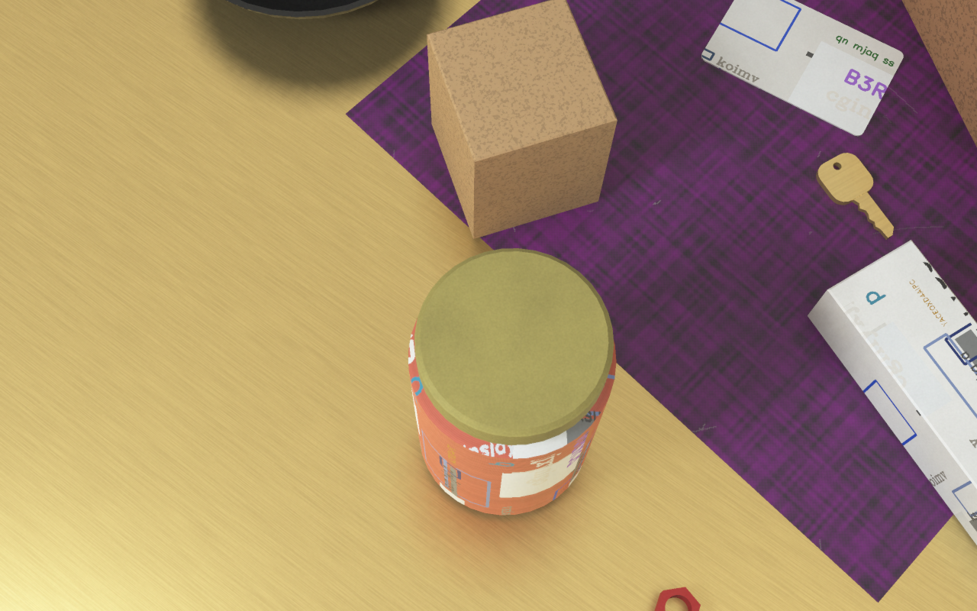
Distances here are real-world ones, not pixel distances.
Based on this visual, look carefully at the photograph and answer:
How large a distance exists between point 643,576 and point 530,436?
0.448ft

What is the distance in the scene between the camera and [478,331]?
402 mm

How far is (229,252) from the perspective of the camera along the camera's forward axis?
547 mm

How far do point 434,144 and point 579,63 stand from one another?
0.325 ft

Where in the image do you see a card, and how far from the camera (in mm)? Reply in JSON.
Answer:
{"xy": [804, 59], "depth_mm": 586}

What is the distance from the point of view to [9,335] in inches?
20.91

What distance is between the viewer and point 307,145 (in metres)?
0.567

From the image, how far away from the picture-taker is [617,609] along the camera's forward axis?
49.4 cm

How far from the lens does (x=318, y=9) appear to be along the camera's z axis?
0.577 meters

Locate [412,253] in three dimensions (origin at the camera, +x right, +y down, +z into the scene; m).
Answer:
(-0.035, -0.024, 0.548)

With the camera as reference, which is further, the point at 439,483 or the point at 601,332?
the point at 439,483

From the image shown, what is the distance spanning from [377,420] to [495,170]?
12.0 cm

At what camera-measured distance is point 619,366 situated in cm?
53.0

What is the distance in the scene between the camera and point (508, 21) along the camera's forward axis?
19.75 inches

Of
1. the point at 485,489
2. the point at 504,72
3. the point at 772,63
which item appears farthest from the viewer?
the point at 772,63

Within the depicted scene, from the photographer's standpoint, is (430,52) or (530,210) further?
(530,210)

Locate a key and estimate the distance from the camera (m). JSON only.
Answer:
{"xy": [852, 189], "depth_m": 0.559}

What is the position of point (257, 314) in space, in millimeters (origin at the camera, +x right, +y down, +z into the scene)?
(-103, 4, 536)

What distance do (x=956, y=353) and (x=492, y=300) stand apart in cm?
21.6
